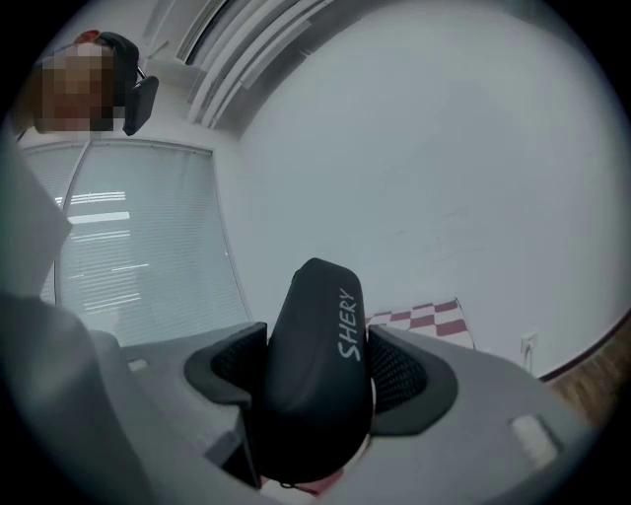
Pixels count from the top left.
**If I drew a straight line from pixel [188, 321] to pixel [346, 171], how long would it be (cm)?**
Approximately 111.6 cm

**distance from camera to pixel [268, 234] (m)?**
Approximately 1.049 m

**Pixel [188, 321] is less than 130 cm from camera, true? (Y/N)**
Y

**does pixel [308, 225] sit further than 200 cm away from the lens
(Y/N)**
N

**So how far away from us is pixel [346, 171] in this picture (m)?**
Approximately 0.661 m

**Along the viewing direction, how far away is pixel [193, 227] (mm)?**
Approximately 776 mm

